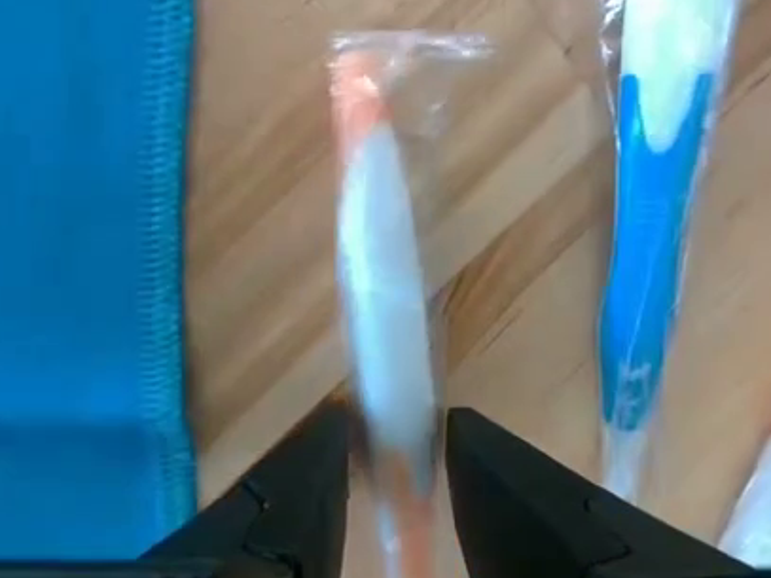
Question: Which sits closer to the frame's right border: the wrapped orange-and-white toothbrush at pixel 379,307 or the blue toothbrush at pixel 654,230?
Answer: the blue toothbrush

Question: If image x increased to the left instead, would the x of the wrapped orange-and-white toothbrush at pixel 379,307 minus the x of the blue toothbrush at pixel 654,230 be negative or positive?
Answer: positive

